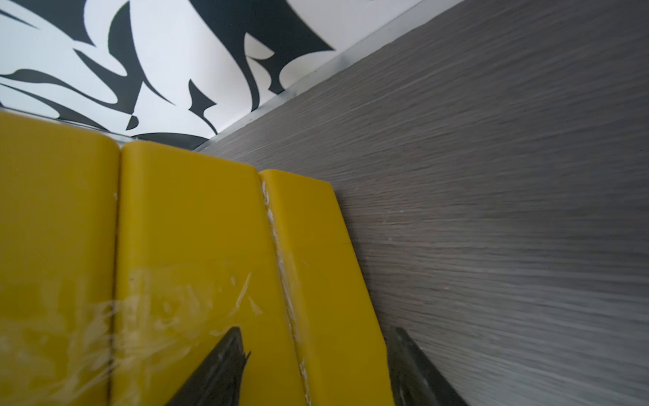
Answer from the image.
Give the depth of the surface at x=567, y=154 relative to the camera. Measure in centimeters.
about 12.1 centimeters
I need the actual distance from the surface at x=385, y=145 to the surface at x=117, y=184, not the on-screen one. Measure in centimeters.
about 17.1 centimeters
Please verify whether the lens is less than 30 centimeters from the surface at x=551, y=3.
yes
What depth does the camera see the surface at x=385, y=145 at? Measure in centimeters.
about 19.7 centimeters
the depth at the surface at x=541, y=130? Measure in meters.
about 0.130 meters
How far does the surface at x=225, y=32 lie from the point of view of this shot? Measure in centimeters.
about 24.5 centimeters
